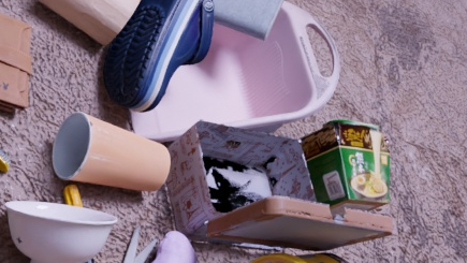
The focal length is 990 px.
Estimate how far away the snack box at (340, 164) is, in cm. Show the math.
Edge pixels: (341, 119), (341, 207)
Real size: about 11.8 cm
Size in pixels = 207 - 119 = 88 px
Depth = focal length * real size / size in pixels = 990 * 11.8 / 88 = 132.8 cm
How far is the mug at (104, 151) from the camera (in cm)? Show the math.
Edge pixels: (52, 143), (170, 160)
Real size: about 13.7 cm
Size in pixels = sqrt((170 - 52)^2 + (160 - 143)^2) = 119 px
Depth = focal length * real size / size in pixels = 990 * 13.7 / 119 = 114.0 cm
